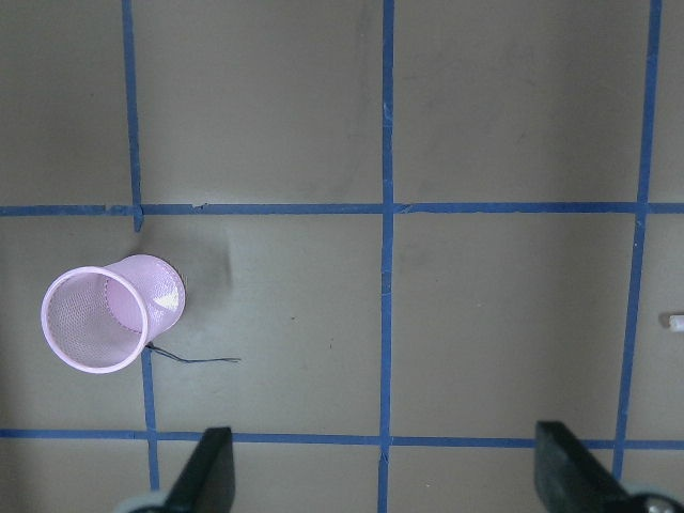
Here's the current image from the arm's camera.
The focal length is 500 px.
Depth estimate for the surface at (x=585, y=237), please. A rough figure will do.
48cm

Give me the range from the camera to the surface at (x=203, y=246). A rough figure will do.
49cm

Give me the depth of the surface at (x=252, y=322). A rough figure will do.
50cm

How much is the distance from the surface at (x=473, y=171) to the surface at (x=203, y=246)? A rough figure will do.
27cm

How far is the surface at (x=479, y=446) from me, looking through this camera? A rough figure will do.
51cm

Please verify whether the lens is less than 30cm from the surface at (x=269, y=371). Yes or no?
No

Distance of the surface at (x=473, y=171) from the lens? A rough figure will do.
47cm

